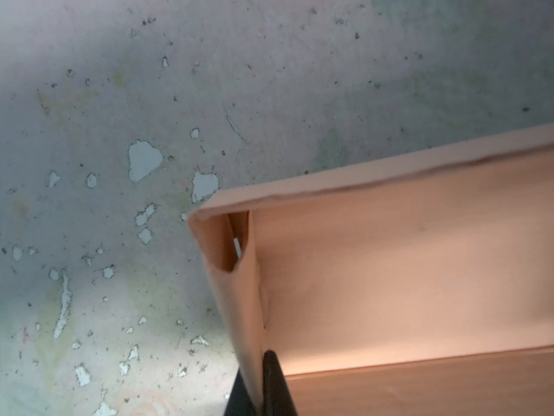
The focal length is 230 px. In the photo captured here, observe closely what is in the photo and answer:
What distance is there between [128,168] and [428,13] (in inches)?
6.28

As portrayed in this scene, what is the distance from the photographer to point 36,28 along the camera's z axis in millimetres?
121

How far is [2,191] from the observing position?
0.123m

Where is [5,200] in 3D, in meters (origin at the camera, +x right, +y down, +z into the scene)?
(-0.158, -0.005, 0.123)

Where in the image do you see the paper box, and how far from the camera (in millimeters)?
(401, 269), 113 millimeters

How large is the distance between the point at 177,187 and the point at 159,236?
0.027 metres

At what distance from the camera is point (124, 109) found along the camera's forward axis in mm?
121

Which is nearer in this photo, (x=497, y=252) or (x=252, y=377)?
(x=252, y=377)

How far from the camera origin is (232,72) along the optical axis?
12.0cm

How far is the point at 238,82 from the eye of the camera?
120mm

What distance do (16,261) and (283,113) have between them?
0.174 metres

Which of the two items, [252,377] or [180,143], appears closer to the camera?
[252,377]

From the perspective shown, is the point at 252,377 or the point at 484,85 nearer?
the point at 252,377

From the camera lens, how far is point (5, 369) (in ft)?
0.413

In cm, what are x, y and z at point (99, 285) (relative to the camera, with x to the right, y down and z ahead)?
(-10.2, 4.2, 12.3)

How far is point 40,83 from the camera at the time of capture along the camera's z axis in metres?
0.121

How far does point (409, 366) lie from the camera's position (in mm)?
119

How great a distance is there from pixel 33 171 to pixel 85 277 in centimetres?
6.3
